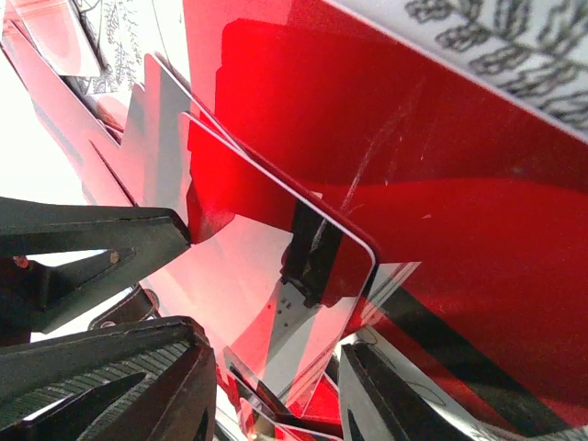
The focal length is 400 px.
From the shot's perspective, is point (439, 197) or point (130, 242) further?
point (130, 242)

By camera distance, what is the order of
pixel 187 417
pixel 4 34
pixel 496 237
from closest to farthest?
pixel 496 237, pixel 187 417, pixel 4 34

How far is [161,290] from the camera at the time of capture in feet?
0.687

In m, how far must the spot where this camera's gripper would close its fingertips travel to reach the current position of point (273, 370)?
0.049

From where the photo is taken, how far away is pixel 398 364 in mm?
81

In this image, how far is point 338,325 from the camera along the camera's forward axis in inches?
3.52

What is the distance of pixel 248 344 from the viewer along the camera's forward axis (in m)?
0.145

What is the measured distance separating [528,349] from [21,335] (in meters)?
0.153

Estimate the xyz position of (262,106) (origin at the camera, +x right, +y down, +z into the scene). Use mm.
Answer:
(-5, -20, 67)

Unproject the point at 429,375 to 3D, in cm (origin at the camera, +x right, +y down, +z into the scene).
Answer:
(2.6, 2.9, 7.5)

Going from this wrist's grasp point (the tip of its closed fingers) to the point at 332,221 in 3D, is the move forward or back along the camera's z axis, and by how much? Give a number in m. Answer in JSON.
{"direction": "back", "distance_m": 0.025}

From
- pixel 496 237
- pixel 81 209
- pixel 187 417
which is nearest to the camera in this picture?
pixel 496 237

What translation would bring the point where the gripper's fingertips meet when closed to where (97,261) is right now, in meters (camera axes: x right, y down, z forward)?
(-0.061, -0.021, 0.030)

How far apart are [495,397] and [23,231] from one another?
0.359ft

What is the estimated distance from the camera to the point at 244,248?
10.2 centimetres

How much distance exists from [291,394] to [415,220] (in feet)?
0.343

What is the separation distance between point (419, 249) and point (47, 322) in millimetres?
132

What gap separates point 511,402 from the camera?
0.209 feet

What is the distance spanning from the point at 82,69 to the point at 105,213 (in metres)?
0.051

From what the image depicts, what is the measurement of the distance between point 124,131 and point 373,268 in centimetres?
9.4

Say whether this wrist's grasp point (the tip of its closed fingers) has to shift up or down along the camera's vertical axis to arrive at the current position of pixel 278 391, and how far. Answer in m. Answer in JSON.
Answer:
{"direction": "down", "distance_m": 0.030}

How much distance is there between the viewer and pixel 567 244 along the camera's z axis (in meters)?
0.043

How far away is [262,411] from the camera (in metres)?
0.172

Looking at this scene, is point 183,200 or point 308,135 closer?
point 308,135

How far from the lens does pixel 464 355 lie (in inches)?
2.56

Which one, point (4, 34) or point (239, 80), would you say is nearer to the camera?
point (239, 80)

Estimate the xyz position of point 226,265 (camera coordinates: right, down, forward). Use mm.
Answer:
(-20, 14, 118)
